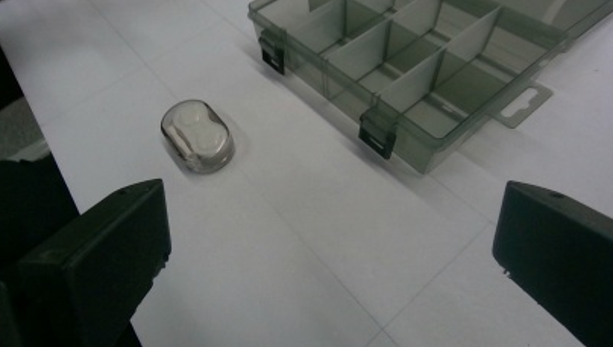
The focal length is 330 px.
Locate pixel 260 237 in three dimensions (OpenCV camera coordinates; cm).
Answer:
(-3.0, 4.1, 21.1)

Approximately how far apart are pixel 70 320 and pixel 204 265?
156mm

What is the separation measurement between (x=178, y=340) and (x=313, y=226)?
0.102 meters

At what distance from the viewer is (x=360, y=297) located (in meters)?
0.187

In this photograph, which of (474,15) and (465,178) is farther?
(474,15)

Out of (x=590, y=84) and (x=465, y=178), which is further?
(x=590, y=84)

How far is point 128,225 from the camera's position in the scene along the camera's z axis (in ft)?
0.230

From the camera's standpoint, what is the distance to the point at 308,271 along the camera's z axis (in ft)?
0.646

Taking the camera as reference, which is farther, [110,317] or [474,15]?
[474,15]

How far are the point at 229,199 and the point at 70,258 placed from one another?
17.4 centimetres

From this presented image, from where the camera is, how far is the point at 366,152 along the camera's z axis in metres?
0.236

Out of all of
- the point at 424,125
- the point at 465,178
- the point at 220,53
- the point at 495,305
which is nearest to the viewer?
the point at 495,305

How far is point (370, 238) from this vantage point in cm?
20.3

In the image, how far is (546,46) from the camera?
22.8 centimetres

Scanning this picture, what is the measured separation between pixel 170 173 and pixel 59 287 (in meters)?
0.201

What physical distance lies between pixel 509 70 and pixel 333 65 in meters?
0.147

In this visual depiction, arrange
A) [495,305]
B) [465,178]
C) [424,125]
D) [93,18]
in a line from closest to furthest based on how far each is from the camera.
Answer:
1. [495,305]
2. [465,178]
3. [424,125]
4. [93,18]

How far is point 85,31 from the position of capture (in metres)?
0.351

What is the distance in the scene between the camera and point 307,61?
9.44 inches

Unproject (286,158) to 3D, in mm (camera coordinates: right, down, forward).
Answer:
(-15, -11, 240)

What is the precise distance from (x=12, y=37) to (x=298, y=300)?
427 millimetres

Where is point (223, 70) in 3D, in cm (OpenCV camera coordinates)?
(-7.5, -9.3, 29.6)

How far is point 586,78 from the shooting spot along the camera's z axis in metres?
0.250
